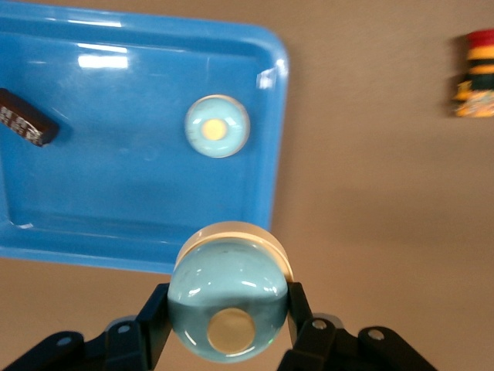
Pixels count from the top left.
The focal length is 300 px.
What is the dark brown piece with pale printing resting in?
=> The blue tray
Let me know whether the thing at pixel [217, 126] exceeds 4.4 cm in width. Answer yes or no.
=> Yes.
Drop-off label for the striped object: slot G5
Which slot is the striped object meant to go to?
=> The striped object should go to slot G5.
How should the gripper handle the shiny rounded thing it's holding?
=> Grip it gently but firmly from both sides, since its smooth, curved surface could slip.
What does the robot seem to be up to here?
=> Moving objects into or out of a tray
